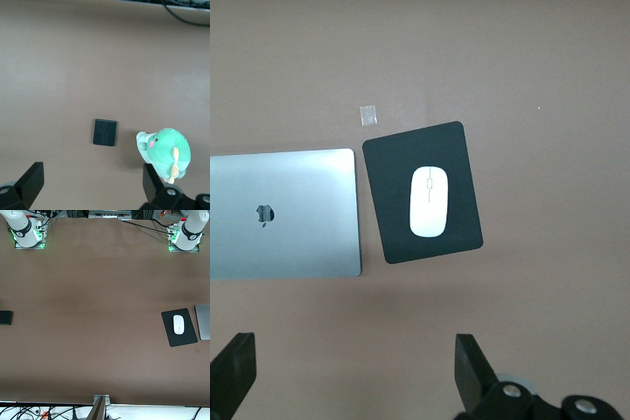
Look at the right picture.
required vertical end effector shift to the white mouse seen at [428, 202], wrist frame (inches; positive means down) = -2
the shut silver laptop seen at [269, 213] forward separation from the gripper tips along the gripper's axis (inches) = 16
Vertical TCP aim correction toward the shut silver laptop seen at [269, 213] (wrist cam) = up
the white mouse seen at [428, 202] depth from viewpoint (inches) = 22
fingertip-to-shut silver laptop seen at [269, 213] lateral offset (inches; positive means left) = 7
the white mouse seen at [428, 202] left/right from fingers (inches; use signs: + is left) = -4
